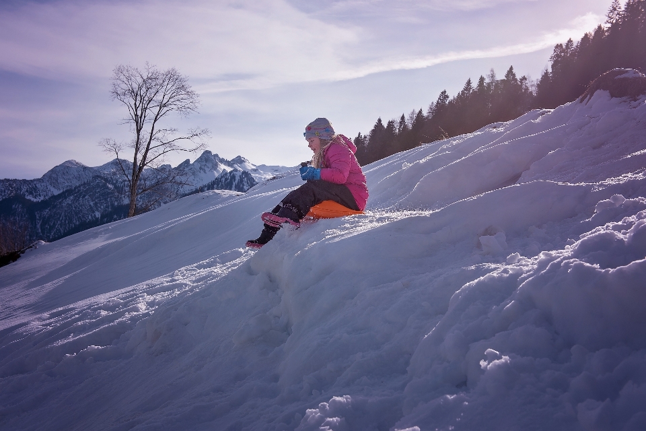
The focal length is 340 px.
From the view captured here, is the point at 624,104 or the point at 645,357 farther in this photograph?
the point at 624,104

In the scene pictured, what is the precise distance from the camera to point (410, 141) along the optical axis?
35.3m

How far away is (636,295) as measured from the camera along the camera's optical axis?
1444mm

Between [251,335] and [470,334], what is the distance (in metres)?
1.74

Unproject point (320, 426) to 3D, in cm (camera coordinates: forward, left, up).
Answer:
(159, 1, -98)

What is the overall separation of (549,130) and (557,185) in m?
3.33

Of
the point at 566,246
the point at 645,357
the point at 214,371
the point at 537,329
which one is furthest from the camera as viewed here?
the point at 214,371

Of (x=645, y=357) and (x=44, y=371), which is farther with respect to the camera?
(x=44, y=371)

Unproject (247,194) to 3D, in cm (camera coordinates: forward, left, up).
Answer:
(1323, 292, 82)

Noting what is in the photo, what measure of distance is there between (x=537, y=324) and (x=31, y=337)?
5.54m

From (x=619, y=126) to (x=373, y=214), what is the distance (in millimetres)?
3587

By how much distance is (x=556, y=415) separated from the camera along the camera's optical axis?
4.06ft

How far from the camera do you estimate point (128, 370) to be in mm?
3154

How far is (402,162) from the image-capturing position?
9117 mm

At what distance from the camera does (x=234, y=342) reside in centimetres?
280

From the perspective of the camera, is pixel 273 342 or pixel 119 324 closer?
pixel 273 342

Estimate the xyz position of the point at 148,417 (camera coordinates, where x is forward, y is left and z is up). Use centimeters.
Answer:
(231, 118, -137)

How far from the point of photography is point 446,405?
1.43 metres

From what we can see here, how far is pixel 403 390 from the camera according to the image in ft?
5.47

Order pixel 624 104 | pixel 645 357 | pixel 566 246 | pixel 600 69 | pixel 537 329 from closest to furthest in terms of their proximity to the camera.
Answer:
1. pixel 645 357
2. pixel 537 329
3. pixel 566 246
4. pixel 624 104
5. pixel 600 69

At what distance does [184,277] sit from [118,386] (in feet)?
8.10

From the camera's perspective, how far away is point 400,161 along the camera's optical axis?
959cm

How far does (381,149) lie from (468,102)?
34.5 feet
